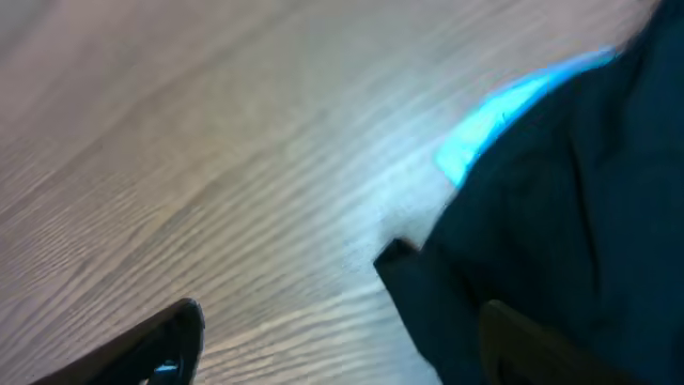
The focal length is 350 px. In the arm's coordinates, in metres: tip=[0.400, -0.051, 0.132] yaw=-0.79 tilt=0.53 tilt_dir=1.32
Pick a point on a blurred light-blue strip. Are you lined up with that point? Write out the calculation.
Blurred light-blue strip: pixel (518, 107)
Where the gripper would land: (401, 248)
Error right in the picture ≈ 0.068 m
Error up in the picture ≈ 0.086 m
Picture right, in the arm's axes = (cos(yaw), sin(yaw)) = (cos(-0.79), sin(-0.79)) = (0.704, -0.710)
Picture up, in the arm's axes = (-sin(yaw), cos(yaw)) = (0.710, 0.704)
Move = error right × picture right + error up × picture up = 0.068 × (0.704, -0.710) + 0.086 × (0.710, 0.704) = (0.109, 0.012) m
New position = tip + move = (0.400, -0.051) + (0.109, 0.012) = (0.509, -0.039) m
Distance to move = √(0.109² + 0.012²) = 0.110 m
Lined up (within 0.02 m)? 0.110 ≥ 0.02, so no
